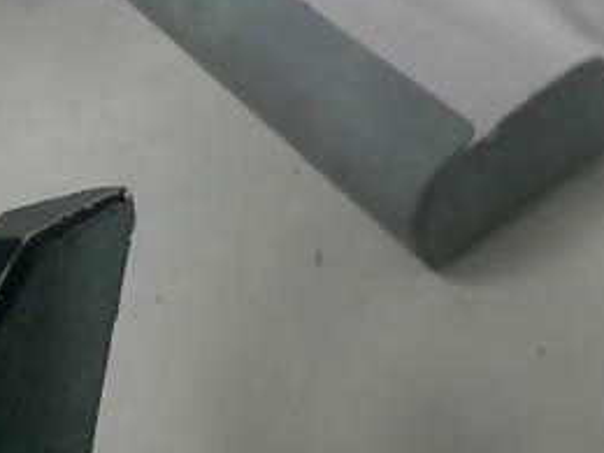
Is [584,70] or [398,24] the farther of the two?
[398,24]

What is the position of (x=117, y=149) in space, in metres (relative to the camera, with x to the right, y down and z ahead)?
(-0.043, -0.018, 0.215)

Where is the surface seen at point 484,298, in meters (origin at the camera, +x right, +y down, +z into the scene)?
(0.035, 0.013, 0.174)

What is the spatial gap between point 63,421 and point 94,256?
17 millimetres

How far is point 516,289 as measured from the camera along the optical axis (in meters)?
0.17

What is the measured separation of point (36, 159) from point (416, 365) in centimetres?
10.5

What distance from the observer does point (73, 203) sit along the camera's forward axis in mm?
95

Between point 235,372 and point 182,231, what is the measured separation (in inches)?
1.53

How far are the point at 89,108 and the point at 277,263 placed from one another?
0.07 metres

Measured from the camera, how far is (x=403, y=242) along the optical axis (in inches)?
7.10

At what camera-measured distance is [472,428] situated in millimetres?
157

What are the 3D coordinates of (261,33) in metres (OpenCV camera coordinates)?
(-0.009, -0.043, 0.202)

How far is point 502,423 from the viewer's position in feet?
0.51

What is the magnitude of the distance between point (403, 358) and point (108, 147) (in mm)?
91

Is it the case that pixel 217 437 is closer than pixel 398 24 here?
Yes

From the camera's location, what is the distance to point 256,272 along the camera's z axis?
18.5 cm

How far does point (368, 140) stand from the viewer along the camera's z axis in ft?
0.57

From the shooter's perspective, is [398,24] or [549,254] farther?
[398,24]

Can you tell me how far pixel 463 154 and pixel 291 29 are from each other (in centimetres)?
5.5

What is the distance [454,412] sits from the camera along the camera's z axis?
0.16 metres

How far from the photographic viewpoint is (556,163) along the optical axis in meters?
0.19
